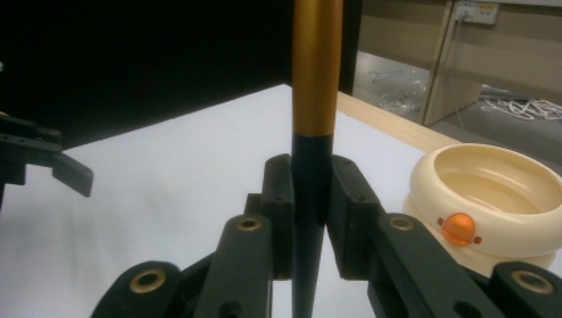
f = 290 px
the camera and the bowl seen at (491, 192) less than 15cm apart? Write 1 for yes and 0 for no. 0
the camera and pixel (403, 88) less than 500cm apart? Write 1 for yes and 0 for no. 1
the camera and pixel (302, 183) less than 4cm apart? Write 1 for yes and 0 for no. 0
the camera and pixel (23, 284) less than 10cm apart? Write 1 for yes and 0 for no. 0
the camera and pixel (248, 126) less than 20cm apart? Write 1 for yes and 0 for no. 0
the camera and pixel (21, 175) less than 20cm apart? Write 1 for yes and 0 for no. 0
